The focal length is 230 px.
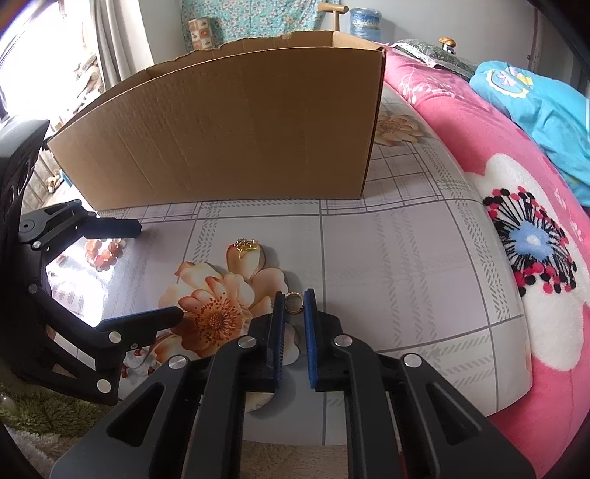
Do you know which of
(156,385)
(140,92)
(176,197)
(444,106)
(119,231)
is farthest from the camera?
(444,106)

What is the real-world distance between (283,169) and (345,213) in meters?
0.056

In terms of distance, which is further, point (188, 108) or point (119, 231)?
point (119, 231)

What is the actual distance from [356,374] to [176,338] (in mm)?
113

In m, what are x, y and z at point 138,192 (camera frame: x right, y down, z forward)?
(-0.142, -0.048, 0.172)

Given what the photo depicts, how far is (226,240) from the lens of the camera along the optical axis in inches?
6.40

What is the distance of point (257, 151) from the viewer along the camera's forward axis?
0.453 ft

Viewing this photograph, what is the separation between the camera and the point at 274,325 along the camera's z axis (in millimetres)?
94

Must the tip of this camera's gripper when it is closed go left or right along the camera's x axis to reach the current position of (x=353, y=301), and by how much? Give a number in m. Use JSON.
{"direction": "right", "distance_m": 0.035}

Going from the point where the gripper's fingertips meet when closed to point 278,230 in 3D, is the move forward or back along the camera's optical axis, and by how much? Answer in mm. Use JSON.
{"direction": "forward", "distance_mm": 34}

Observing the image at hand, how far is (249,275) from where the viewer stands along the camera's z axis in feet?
0.475

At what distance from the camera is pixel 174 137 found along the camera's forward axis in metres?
0.126

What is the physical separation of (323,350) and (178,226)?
155 millimetres

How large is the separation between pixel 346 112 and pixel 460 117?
0.247 meters

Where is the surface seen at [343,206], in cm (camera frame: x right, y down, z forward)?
(4.0, -2.9, 16.9)

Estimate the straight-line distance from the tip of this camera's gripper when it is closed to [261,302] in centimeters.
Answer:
2.0

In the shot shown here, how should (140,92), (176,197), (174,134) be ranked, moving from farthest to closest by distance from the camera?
(176,197)
(174,134)
(140,92)

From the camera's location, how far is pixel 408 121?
8.64 inches

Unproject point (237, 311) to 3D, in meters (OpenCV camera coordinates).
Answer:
(-0.033, 0.041, 0.132)

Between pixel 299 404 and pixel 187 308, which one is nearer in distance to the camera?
pixel 299 404

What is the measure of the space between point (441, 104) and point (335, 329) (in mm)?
357

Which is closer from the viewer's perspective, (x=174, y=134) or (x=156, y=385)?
(x=156, y=385)

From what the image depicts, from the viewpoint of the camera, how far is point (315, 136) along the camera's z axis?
12.7 centimetres

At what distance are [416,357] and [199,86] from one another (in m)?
0.163

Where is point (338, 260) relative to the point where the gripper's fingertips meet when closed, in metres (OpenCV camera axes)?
(0.029, -0.026, 0.015)

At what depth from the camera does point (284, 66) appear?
0.088 meters

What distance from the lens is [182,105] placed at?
0.105m
